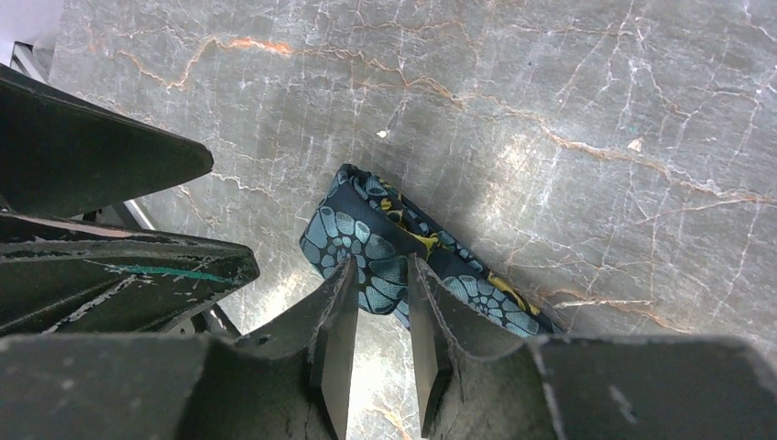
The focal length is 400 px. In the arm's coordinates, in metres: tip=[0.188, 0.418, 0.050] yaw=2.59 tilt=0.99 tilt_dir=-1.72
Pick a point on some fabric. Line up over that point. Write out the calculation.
Fabric: pixel (367, 225)
Going straight down, the gripper lands at: (383, 265)
Offset right in the image ≈ -0.007 m
Offset up in the image ≈ 0.015 m
Image right, in the arm's axes = (cos(yaw), sin(yaw)) = (cos(2.59), sin(2.59)) = (-0.852, 0.524)
Image up, in the arm's axes = (-sin(yaw), cos(yaw)) = (-0.524, -0.852)
Move = offset right * image right + offset up * image up = -0.007 * (-0.852, 0.524) + 0.015 * (-0.524, -0.852) = (-0.002, -0.016) m
Target = tip + move = (0.188, 0.418) + (-0.002, -0.016) = (0.186, 0.402) m
Length of the move = sqrt((-0.002)^2 + (-0.016)^2) = 0.016 m
Lined up already (within 0.02 m)? 0.016 < 0.02, so yes
